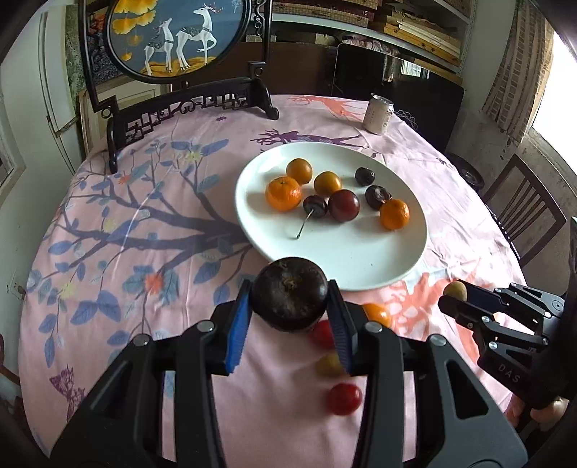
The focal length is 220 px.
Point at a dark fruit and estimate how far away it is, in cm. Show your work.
Position in the image: (289, 289)
Edge pixels: (267, 322), (315, 264)
Size in pixels = sqrt((315 - 267)**2 + (322 - 264)**2) = 75 px
True size ~ 3.8 cm
Depth = focal length * true size / size in pixels = 220 * 3.8 / 75 = 11.1 cm
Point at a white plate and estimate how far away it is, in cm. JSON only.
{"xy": [357, 254], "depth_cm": 25.0}
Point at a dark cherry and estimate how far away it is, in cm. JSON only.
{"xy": [375, 195], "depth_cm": 29.0}
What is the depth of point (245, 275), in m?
0.226
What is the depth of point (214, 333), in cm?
7.1
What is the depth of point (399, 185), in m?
0.311
